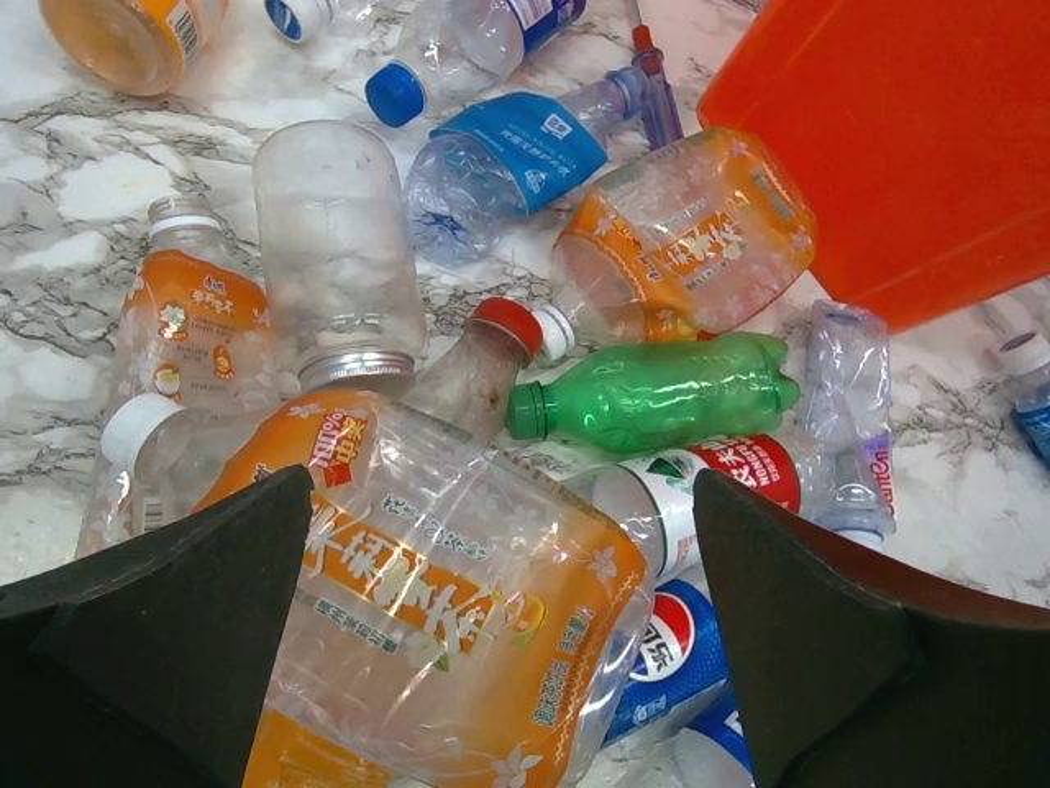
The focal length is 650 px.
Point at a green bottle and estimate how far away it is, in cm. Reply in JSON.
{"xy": [658, 394], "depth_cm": 34.2}
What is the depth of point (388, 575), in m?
0.207
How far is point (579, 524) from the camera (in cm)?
22.8
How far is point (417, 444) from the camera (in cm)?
23.0
